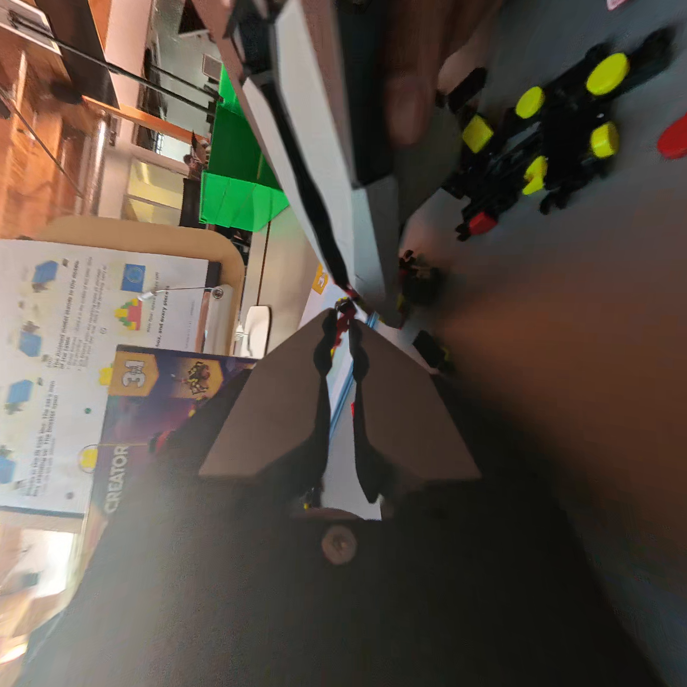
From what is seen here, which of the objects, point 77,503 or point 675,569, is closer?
point 675,569

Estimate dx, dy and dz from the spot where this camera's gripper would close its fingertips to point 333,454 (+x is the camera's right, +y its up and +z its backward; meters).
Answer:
(-0.006, -0.087, -0.036)

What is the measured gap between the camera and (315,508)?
0.184m

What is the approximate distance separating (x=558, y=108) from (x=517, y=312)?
0.203 feet

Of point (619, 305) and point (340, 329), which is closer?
point (619, 305)

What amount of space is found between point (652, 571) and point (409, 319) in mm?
106

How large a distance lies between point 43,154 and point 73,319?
277.70 inches

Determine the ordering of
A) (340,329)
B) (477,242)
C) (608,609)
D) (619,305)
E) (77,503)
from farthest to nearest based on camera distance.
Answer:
1. (77,503)
2. (340,329)
3. (477,242)
4. (619,305)
5. (608,609)

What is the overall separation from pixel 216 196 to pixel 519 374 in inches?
15.79

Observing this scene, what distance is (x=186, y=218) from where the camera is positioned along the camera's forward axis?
7.971 feet

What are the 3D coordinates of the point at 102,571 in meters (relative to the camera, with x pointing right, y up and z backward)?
(-0.042, -0.039, -0.050)

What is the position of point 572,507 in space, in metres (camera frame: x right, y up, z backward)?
(0.060, -0.043, -0.076)

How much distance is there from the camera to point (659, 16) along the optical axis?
0.239ft

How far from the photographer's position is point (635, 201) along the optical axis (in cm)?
7.2

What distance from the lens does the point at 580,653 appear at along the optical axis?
39 millimetres

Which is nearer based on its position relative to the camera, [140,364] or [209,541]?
[209,541]

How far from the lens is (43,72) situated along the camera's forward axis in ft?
14.739

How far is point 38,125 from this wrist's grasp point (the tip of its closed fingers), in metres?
7.504

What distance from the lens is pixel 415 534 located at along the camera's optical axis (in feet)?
0.168

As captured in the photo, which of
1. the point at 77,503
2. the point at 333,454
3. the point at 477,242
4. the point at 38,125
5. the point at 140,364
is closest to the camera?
the point at 477,242

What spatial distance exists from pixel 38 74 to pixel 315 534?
7793mm

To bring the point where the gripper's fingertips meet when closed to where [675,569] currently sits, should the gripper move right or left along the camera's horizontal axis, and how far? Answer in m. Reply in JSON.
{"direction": "right", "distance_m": 0.069}

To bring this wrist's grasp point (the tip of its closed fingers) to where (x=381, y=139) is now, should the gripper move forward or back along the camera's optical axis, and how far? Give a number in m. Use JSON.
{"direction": "back", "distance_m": 0.073}

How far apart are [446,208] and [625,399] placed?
0.320ft

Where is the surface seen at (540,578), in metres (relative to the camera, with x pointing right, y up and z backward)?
(0.033, -0.040, -0.048)

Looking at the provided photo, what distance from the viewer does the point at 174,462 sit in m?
0.067

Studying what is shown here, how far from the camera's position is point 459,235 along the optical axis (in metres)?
0.113
